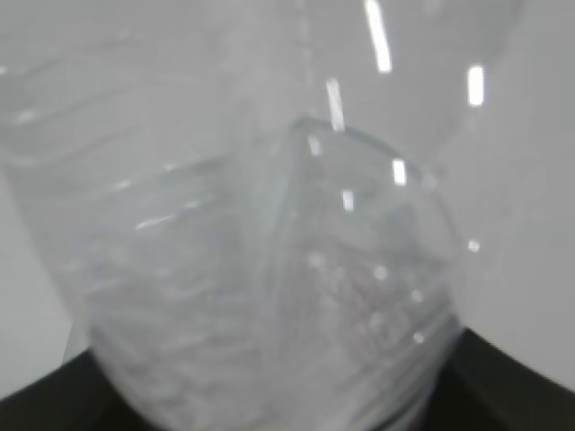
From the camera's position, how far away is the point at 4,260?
0.382 meters

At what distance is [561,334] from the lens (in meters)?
0.269

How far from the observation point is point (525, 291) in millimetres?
279

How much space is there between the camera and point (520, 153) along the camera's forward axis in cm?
28.3

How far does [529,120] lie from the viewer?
0.909 ft

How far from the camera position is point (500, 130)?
0.949ft

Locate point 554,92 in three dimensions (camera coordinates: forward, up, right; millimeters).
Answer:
(267, 64, 159)

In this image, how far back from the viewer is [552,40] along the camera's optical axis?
10.46 inches

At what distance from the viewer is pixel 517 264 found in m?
0.281

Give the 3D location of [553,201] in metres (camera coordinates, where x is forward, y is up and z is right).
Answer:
(0.273, -0.001, 0.162)

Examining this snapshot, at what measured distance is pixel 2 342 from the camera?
38.5 cm
